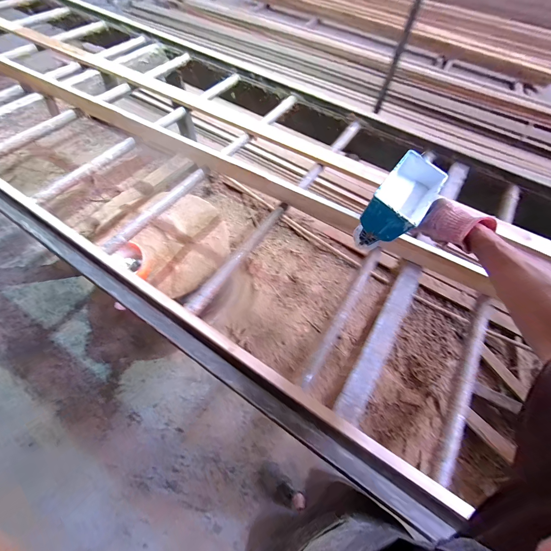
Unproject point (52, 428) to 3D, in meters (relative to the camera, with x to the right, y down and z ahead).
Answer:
(-1.046, 0.714, 1.191)

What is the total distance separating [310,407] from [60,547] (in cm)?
129.5

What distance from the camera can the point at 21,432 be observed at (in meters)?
1.176

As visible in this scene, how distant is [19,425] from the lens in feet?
3.893

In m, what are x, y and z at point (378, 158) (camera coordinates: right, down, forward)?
(0.455, -0.515, 1.120)

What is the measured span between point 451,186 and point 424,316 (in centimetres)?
94.4

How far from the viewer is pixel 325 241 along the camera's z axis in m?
1.804

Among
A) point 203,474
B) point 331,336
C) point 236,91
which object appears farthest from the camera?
point 236,91

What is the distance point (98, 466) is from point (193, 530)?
0.493 metres

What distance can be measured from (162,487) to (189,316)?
41.81 inches

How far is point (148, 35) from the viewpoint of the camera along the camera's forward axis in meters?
1.432

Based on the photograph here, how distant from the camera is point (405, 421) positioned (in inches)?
49.80

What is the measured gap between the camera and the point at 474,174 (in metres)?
0.990

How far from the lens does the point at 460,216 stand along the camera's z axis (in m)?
0.488

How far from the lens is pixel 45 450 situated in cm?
114.6

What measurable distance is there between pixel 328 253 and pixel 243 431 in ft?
3.888

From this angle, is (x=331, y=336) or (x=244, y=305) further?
(x=244, y=305)

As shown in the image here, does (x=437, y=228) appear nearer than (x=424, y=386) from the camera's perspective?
Yes

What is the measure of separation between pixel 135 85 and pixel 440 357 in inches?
81.54

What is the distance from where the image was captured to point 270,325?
1416 millimetres

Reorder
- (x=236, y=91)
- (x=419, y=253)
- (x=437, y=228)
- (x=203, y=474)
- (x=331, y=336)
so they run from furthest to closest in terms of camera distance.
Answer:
1. (x=236, y=91)
2. (x=203, y=474)
3. (x=419, y=253)
4. (x=331, y=336)
5. (x=437, y=228)

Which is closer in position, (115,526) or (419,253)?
(419,253)

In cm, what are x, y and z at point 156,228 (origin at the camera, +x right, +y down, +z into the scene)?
(-54.7, -21.8, 117.2)
